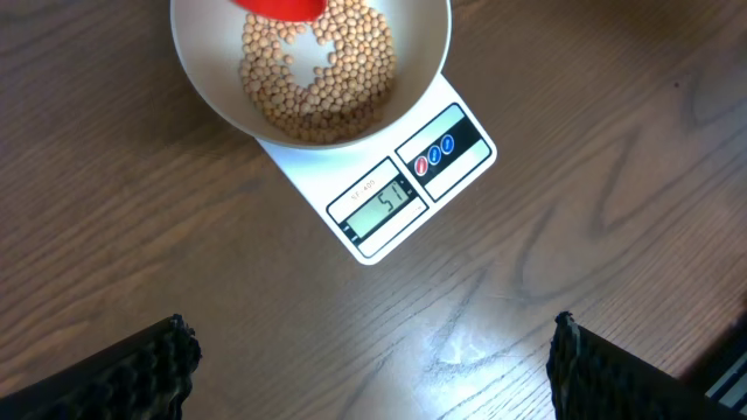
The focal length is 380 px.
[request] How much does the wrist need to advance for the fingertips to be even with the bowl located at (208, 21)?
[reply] around 207 mm
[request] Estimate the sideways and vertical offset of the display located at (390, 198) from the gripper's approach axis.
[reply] right: 12 mm; down: 56 mm
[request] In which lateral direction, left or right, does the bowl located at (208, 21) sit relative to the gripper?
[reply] left
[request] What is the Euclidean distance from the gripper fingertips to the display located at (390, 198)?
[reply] around 220 mm
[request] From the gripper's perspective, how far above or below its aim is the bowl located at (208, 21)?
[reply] up: 75 mm
